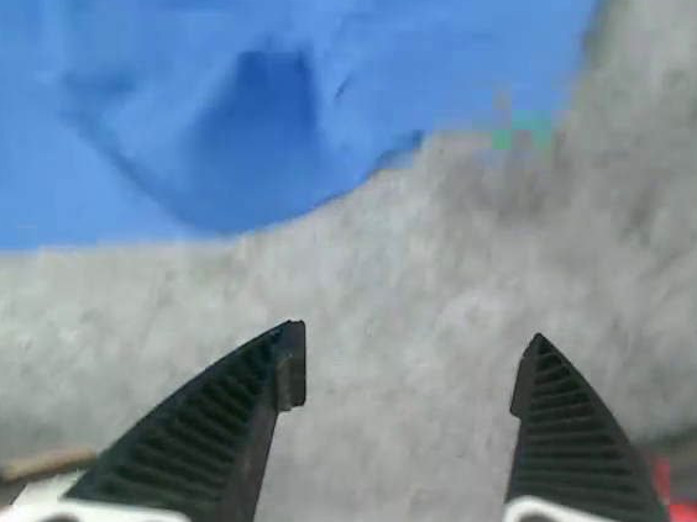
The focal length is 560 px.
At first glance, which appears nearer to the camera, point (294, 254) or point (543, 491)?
point (543, 491)

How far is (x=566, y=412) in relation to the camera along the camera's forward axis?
10.1 cm

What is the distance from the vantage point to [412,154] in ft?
0.584

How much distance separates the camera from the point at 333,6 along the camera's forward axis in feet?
0.522

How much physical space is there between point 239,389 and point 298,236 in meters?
0.091

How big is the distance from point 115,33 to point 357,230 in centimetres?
9.5

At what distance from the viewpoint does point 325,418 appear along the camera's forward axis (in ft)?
0.743

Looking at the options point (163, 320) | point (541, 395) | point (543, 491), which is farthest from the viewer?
point (163, 320)

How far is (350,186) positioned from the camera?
18.3cm

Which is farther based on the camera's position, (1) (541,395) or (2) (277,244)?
(2) (277,244)

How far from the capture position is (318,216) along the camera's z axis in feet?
0.617

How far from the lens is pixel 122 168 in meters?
0.181

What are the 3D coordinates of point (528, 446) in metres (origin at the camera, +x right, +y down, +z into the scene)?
(0.029, 0.030, 0.093)

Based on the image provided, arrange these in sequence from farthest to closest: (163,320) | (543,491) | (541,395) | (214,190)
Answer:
(163,320) > (214,190) > (541,395) > (543,491)

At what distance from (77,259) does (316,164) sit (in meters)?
0.092

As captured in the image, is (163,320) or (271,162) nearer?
(271,162)

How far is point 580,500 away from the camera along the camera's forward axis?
80 millimetres

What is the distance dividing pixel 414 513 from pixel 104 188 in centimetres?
18.7

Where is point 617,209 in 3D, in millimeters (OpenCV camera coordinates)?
(89, -17, 185)

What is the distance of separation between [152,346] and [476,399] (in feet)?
0.417

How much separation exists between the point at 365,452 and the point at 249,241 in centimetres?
10.4

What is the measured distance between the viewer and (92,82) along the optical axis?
16.9 centimetres

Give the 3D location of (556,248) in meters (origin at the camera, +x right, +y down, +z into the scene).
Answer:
(0.071, -0.004, 0.192)
